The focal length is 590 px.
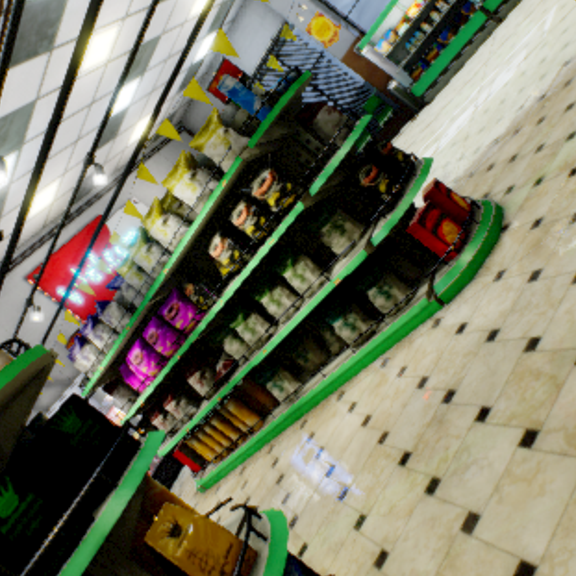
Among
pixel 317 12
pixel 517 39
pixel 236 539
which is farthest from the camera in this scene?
pixel 317 12

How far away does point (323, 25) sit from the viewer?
13.5 metres

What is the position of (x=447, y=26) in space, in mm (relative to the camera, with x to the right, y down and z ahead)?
(3315, -5544, 12366)

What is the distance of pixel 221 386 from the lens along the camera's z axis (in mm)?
6346

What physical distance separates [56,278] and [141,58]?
465 cm

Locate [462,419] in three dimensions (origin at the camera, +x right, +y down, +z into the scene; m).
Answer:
(0.91, 0.69, 3.33)

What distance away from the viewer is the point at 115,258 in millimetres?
12685

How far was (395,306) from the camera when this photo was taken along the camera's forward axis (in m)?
4.78

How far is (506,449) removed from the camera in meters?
2.83

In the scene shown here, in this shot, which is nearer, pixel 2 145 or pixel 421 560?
pixel 421 560

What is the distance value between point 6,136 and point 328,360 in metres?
5.51

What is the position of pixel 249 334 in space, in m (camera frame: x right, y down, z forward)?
(-0.39, 0.41, 5.59)

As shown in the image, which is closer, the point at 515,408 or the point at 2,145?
the point at 515,408

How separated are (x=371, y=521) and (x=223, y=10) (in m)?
12.3

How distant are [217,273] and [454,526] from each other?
375 cm

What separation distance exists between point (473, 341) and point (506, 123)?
3.63m

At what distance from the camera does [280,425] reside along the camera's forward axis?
6.14 m

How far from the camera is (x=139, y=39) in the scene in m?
5.08

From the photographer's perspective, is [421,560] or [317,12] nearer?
[421,560]

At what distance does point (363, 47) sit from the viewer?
12.8 m

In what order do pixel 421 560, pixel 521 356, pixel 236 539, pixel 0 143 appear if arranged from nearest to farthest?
pixel 236 539
pixel 421 560
pixel 521 356
pixel 0 143

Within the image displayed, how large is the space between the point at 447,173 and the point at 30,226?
8.11 meters

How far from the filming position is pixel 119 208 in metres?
13.6
